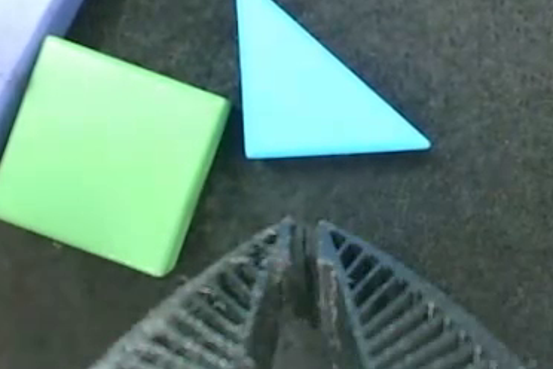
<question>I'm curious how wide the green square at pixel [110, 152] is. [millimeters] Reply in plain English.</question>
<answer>It measures about 38 millimeters.</answer>
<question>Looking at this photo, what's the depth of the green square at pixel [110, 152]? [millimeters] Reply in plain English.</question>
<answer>The camera is 130 millimeters from the green square at pixel [110, 152].</answer>
